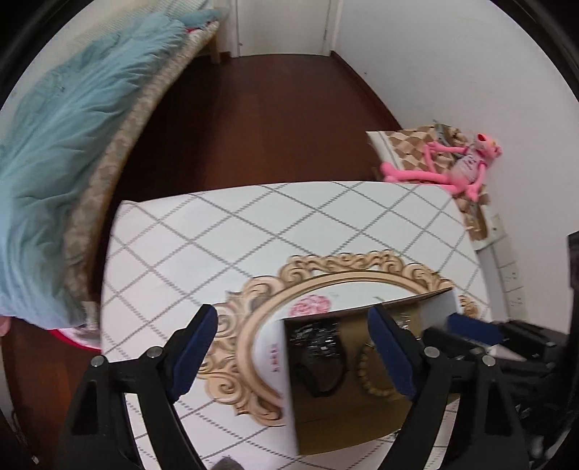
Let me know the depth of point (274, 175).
Estimated at 87.9 centimeters.
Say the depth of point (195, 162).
Roughly 88.6 centimeters.
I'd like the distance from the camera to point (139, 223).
Looks like 26.2 centimeters.
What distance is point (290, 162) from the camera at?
It's 91.5 centimeters away.
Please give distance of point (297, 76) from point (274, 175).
Looks like 106.0 centimeters.
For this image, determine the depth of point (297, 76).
That's 129.5 centimeters.
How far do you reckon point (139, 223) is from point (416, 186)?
It comes to 43.2 centimeters.
